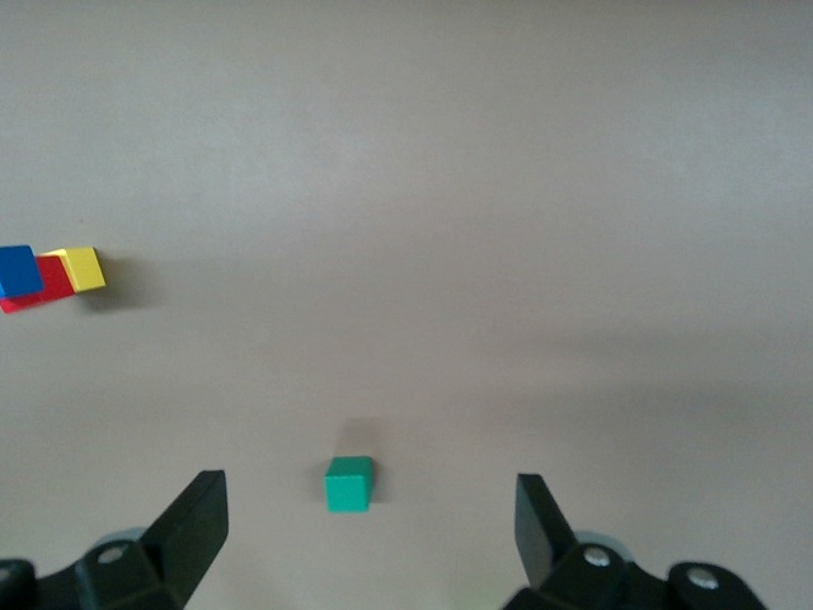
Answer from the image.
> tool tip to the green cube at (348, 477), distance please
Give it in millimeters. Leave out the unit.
450
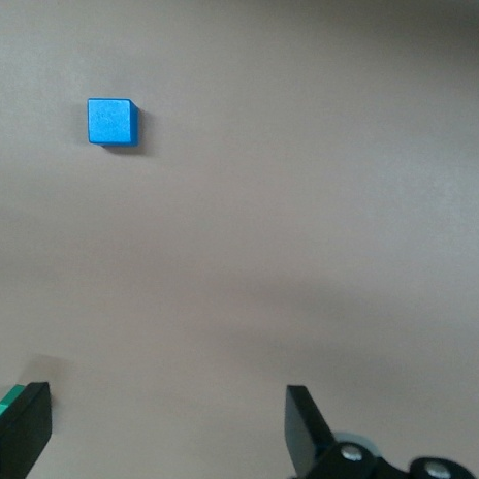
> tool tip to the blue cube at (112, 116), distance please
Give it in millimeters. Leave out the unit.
361
